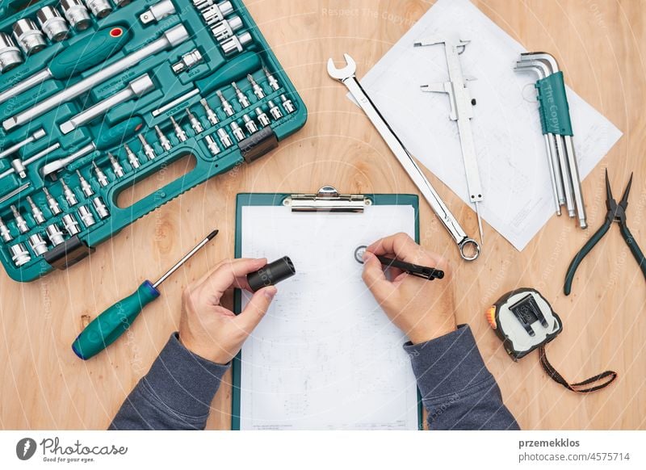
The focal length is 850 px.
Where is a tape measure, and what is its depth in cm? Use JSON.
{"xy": [535, 333], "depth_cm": 99.2}
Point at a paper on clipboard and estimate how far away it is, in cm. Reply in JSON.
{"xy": [324, 328], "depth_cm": 100.6}
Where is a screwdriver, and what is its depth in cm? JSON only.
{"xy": [123, 312], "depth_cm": 97.7}
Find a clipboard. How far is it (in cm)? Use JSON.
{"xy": [311, 205], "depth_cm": 100.5}
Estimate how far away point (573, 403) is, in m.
1.017
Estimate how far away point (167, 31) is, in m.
0.975
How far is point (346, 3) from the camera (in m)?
1.041
